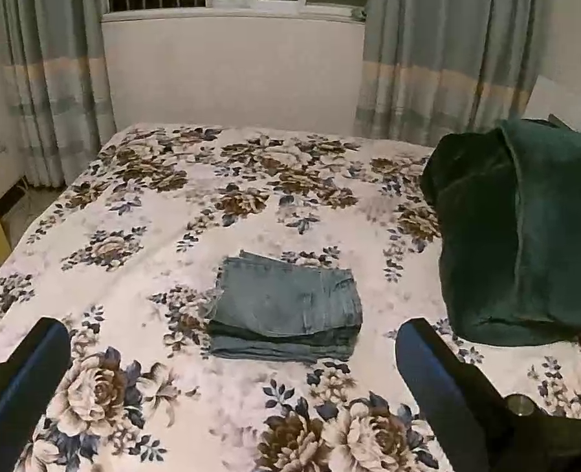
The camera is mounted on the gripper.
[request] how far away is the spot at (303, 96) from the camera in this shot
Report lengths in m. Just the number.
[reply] 1.835
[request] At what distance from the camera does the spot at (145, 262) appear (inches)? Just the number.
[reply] 40.4
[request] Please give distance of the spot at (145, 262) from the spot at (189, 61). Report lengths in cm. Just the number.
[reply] 119.8
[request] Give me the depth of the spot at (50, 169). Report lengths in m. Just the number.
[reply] 2.006
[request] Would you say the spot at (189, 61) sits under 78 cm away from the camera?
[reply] Nope.
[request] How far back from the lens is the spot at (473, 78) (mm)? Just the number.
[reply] 1656
